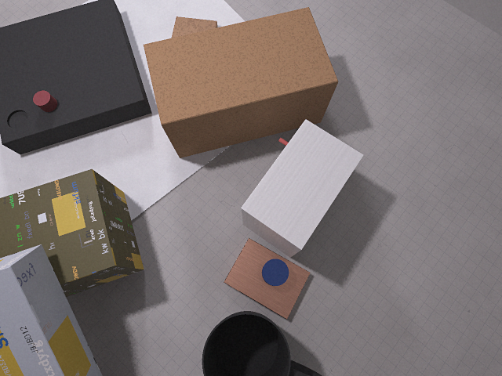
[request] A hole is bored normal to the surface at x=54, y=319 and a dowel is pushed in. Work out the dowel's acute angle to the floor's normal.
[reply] 90 degrees
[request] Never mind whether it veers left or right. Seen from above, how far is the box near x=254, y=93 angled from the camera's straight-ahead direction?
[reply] 74 degrees
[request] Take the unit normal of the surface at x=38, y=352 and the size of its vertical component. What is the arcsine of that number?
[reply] 64 degrees
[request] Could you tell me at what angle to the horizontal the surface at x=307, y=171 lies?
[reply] 0 degrees
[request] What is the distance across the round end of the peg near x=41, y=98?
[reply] 1.8 cm
